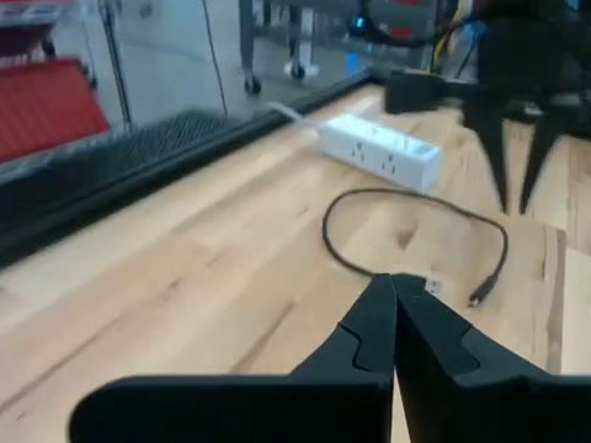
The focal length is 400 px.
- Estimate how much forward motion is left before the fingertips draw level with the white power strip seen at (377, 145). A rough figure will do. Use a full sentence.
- Along the gripper's pointing direction, the white power strip seen at (377, 145) lies ahead of the fingertips by 14 inches.
